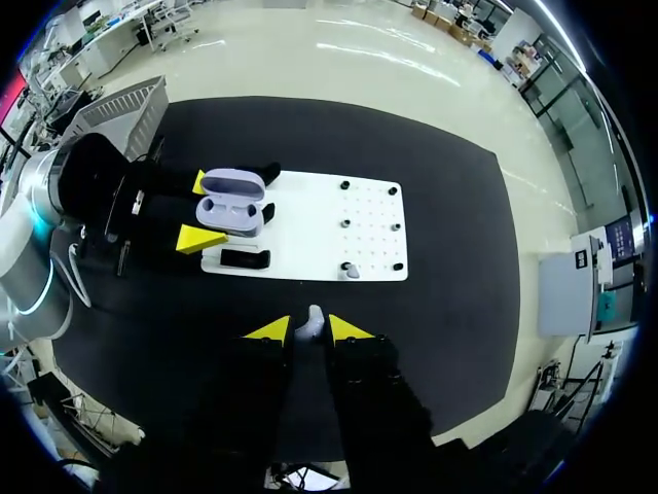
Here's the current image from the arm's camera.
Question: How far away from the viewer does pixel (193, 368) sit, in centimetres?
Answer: about 23.3 cm

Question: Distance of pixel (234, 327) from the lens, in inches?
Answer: about 10.2 in

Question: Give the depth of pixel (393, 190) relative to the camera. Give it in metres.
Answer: about 0.331 m

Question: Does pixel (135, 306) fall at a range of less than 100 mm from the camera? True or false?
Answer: false

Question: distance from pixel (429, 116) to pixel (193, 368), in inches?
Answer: about 26.1 in

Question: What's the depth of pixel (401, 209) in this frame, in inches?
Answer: about 12.9 in

